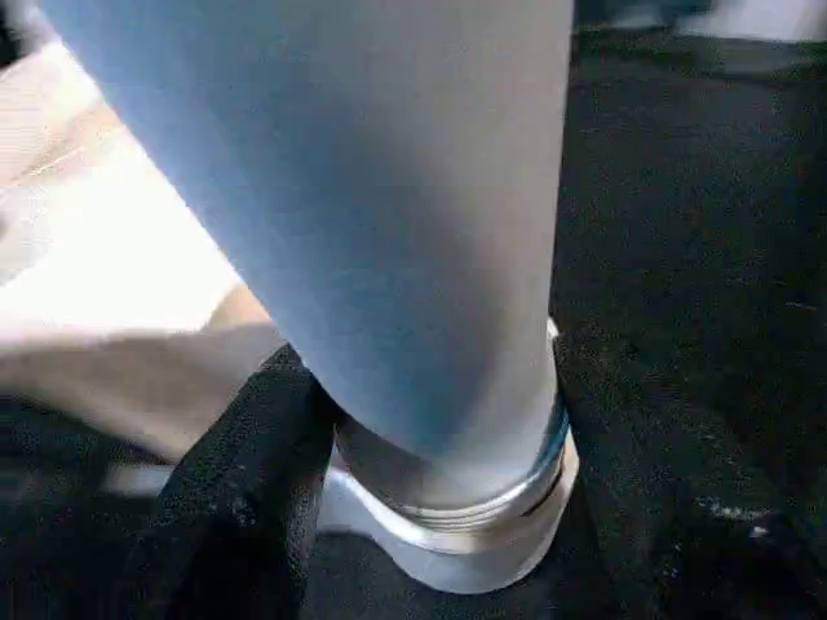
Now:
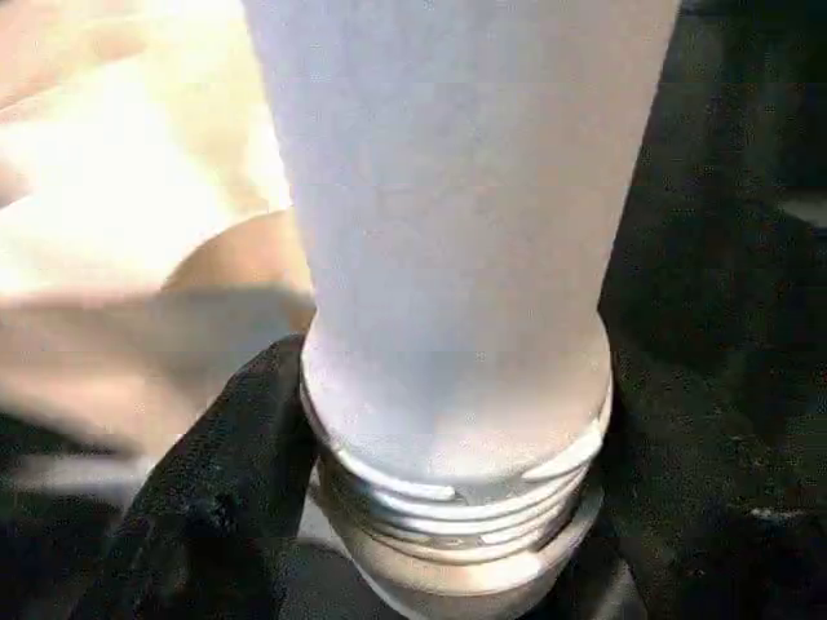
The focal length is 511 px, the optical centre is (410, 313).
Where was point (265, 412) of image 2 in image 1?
on the gripper
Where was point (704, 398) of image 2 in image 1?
on the gripper
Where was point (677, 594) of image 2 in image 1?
on the gripper
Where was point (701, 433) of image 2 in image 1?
on the gripper
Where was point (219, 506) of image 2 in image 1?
on the gripper
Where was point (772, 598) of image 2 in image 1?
on the gripper
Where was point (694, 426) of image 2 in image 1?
on the gripper
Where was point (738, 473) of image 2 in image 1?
on the gripper
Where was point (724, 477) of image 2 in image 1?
on the gripper
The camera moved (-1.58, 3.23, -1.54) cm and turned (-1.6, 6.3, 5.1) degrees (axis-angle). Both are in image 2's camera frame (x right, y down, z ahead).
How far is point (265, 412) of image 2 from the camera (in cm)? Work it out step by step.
In image 1: it moves with the camera, so can't triangulate
Estimated depth ≈ 7.4 cm
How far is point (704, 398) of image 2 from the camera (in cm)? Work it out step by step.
In image 1: it moves with the camera, so can't triangulate
Estimated depth ≈ 7.4 cm
